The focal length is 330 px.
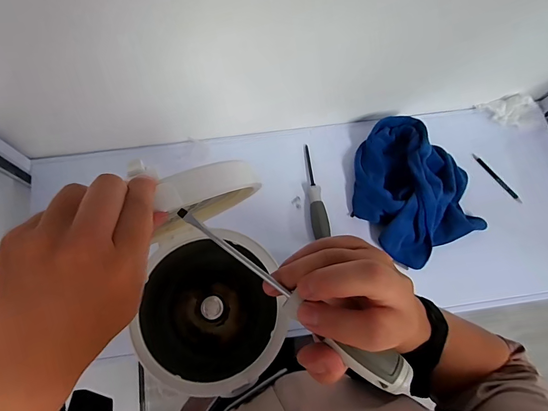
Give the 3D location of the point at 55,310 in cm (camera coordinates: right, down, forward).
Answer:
(-11.7, 5.6, 17.2)

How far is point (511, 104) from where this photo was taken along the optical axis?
0.762 meters

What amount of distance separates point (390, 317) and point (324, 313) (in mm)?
40

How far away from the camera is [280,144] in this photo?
2.301 ft

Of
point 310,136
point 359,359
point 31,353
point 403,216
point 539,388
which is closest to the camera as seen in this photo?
point 31,353

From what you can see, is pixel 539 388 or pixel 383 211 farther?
pixel 383 211

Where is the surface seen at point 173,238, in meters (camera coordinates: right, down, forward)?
(-0.138, 0.045, 0.449)

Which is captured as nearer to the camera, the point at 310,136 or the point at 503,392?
the point at 503,392

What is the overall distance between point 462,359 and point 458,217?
357mm

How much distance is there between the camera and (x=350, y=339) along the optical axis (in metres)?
0.197

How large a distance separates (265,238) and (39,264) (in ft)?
1.680

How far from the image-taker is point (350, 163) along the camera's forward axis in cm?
70.9

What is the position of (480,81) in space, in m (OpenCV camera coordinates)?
(0.450, -0.272, 0.765)

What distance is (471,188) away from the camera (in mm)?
838

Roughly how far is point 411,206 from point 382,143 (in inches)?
5.56

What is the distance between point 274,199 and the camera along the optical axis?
26.63 inches

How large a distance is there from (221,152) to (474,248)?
727 millimetres

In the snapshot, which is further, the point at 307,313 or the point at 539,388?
the point at 539,388

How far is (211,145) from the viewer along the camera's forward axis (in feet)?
2.245

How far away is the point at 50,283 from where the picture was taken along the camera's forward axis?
166 millimetres

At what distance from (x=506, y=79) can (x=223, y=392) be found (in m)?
0.825

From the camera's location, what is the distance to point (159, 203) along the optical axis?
0.232m

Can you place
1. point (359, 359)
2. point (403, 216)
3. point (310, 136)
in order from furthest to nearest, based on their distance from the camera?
point (310, 136), point (403, 216), point (359, 359)
